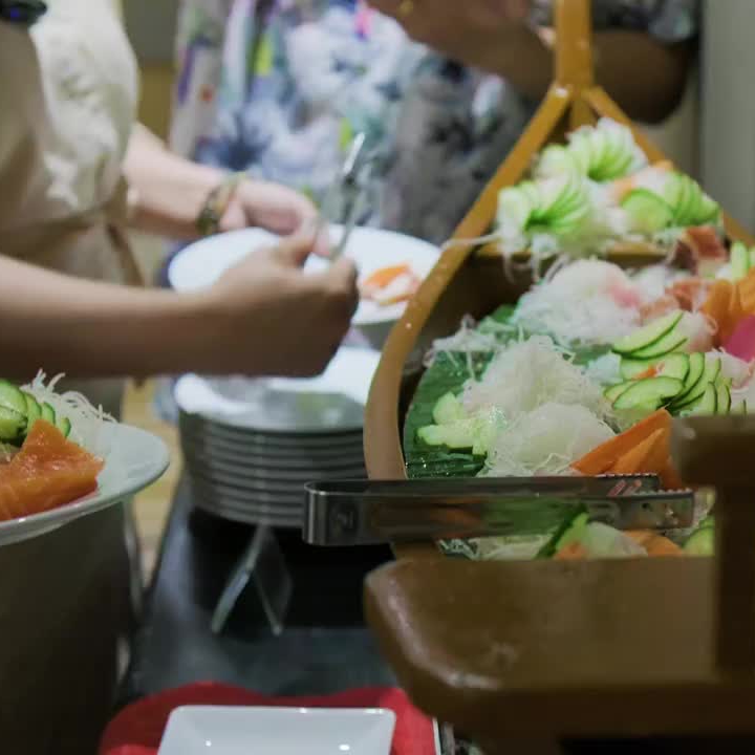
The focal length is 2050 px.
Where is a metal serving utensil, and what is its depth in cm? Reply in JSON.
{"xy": [488, 507], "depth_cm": 103.2}
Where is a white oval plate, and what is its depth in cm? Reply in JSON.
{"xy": [360, 250], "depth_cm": 197.1}
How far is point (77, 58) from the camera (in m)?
1.792
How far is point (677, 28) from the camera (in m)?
2.298
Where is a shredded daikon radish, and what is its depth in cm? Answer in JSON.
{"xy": [533, 382], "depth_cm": 132.0}
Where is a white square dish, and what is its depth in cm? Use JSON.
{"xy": [278, 732], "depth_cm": 133.8}
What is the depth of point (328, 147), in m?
2.262
